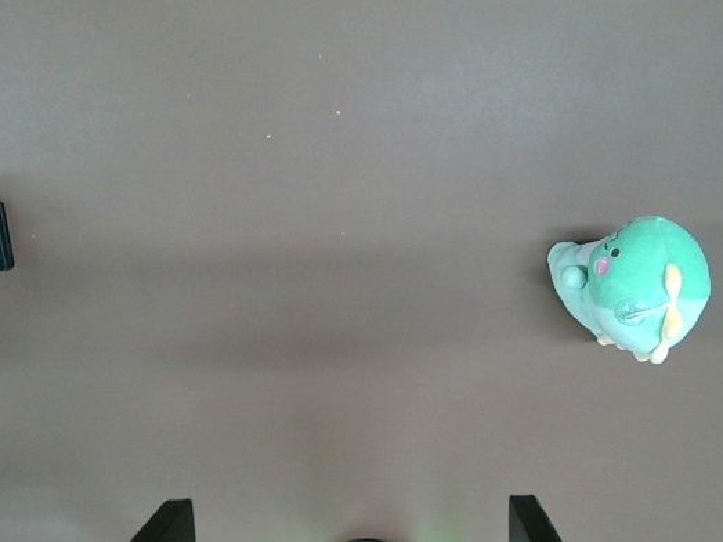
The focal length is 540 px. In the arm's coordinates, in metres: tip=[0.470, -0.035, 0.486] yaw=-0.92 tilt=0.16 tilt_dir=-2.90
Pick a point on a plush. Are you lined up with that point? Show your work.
Plush: at (635, 285)
Where the gripper would land: (400, 255)
Gap right in the image ~ 0.209 m
Gap up in the image ~ 0.000 m
Image right, in the arm's axes = (cos(yaw), sin(yaw)) = (cos(-0.92), sin(-0.92)) = (0.606, -0.796)
Image up, in the arm's axes = (-sin(yaw), cos(yaw)) = (0.796, 0.606)
Move = gap right * image right + gap up * image up = 0.209 * (0.606, -0.796) + 0.000 * (0.796, 0.606) = (0.127, -0.166) m
Goal = tip + move = (0.470, -0.035) + (0.127, -0.166) = (0.597, -0.201) m
Length of the move = sqrt(0.127**2 + (-0.166)**2) = 0.209 m
Lined up (within 0.02 m)? 0.209 >= 0.02, so no
